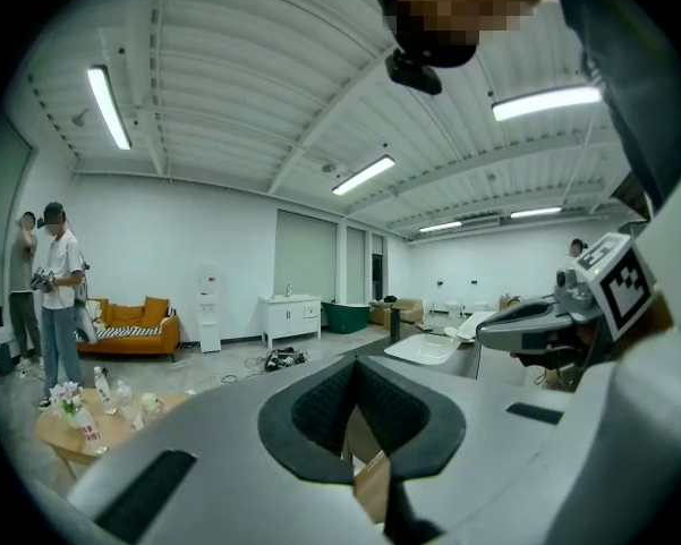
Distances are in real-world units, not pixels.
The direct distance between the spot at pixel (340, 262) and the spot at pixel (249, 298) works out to 2.1 m.
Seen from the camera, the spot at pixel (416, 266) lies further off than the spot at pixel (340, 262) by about 1.3 m.
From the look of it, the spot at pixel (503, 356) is 1.0 m from the camera.
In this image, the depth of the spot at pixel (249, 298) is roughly 2.7 m.
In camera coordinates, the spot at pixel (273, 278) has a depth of 3.1 m.
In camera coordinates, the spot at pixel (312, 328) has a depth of 3.0 m.
